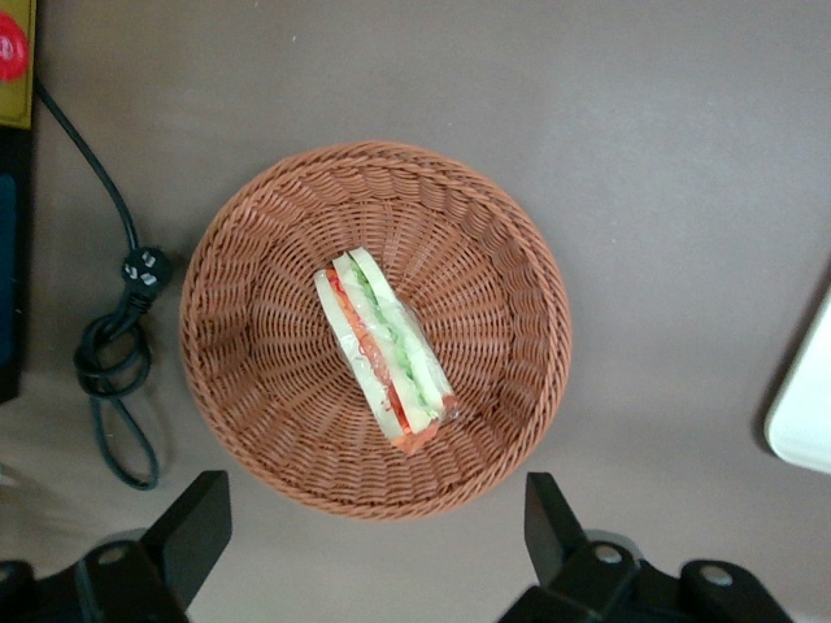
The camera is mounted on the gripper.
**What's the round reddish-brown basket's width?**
28.9 cm.

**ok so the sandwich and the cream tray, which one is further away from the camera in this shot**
The cream tray.

